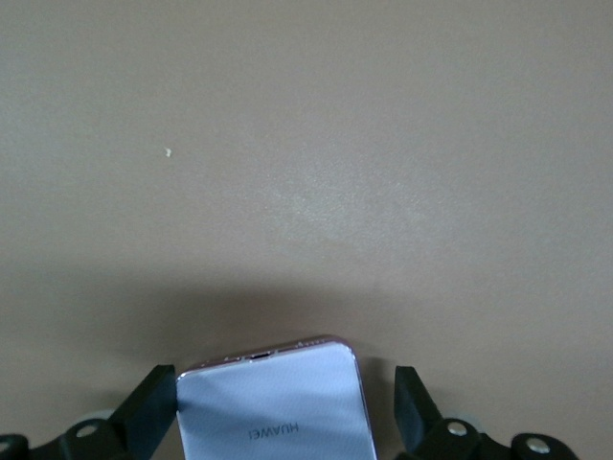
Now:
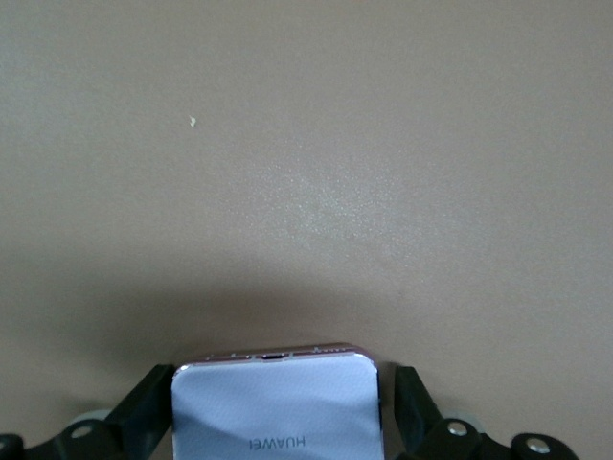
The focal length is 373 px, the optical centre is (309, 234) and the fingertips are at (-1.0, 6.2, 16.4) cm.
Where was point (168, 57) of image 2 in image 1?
[139, 97]
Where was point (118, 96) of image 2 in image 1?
[98, 137]
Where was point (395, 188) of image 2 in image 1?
[360, 190]
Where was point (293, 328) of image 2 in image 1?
[280, 326]
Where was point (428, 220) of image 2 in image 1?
[394, 216]
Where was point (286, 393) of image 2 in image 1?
[275, 386]
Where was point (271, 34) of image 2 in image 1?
[231, 62]
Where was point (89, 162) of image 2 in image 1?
[79, 200]
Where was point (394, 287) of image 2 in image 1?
[369, 281]
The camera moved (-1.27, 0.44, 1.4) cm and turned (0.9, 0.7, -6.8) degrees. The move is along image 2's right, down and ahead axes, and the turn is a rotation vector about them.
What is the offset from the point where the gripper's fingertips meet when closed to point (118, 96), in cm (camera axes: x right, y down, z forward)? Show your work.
Match in image 1: (98, 137)
Lens distortion: small
With the camera's turn undone = (98, 137) rotated by (-0.9, -0.7, 6.8) degrees = (106, 118)
Parallax in y = 118 - 96 = 22 px
Pixels from centre = 118 - 234 = -116 px
Depth = (focal length · move down - pixels from centre · move ahead) / parallax = (373 · 0.44 - (-116) · 1.4) / 22 = (164.12 - (-162.4)) / 22 = 326.52 / 22 = 14.8 cm
Right of the camera = (x - centre x) · depth / focal length = (118 - 309) · 14.8 / 373 = -7.6 cm
Down from the camera = (y - centre y) · depth / focal length = (96 - 234) · 14.8 / 373 = -5.5 cm
From the fingertips = (right, down, depth) - fingertips = (-7.6, -5.5, 14.8) - (-1.0, 6.2, 16.4) = (-6.6, -11.7, -1.6) cm
Between the fingers? no
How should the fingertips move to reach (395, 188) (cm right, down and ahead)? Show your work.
Match in image 1: (360, 190)
Lens distortion: small
With the camera's turn undone = (360, 190) rotated by (-0.9, -0.7, 6.8) degrees = (360, 202)
Parallax in x = 360 - 395 = -35 px
Pixels from centre = 360 - 309 = 51 px
Depth = (focal length · move right - pixels from centre · move ahead) / parallax = (373 · (-1.27) - 51 · 1.4) / (-35) = (-473.71 - 71.4) / (-35) = -545.11 / (-35) = 15.6 cm
Right of the camera = (x - centre x) · depth / focal length = (395 - 309) · 15.6 / 373 = 3.6 cm
Down from the camera = (y - centre y) · depth / focal length = (188 - 234) · 15.6 / 373 = -1.9 cm
From the fingertips = (right, down, depth) - fingertips = (3.6, -1.9, 15.6) - (-1.0, 6.2, 16.4) = (4.6, -8.1, -0.8) cm
Between the fingers? no
